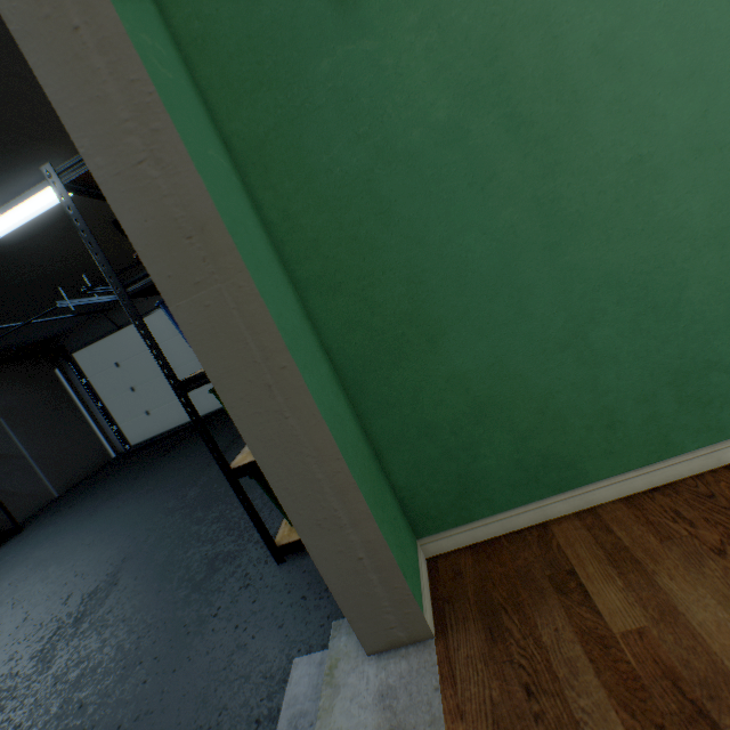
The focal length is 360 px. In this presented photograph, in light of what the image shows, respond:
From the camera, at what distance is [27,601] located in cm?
271

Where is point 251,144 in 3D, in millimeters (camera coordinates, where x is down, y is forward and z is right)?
(-575, 951, -296)

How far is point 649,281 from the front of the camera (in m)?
0.97

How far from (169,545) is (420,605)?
2.28m

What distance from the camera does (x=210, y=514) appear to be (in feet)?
9.00

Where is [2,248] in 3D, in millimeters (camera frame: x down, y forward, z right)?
(-913, 2850, -2827)

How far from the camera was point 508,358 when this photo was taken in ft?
3.45

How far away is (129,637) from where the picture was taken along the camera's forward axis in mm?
1818

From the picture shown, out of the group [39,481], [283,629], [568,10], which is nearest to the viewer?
[568,10]

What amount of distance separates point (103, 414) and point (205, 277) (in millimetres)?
7823

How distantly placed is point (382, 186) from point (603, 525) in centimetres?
116

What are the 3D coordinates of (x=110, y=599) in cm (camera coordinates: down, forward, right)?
(143, 223, -156)

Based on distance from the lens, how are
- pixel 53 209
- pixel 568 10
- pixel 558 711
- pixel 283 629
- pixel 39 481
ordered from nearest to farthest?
pixel 558 711
pixel 568 10
pixel 283 629
pixel 53 209
pixel 39 481

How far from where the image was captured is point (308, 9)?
866 mm

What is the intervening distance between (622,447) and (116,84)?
152cm

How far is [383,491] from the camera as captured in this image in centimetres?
108

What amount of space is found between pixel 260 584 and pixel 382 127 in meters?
1.94

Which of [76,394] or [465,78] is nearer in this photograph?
[465,78]

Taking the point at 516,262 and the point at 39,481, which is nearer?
the point at 516,262

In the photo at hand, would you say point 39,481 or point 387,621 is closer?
point 387,621

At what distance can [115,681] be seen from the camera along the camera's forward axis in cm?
158

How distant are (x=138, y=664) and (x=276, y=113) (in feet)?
7.29

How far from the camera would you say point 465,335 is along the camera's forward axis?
1.04 metres
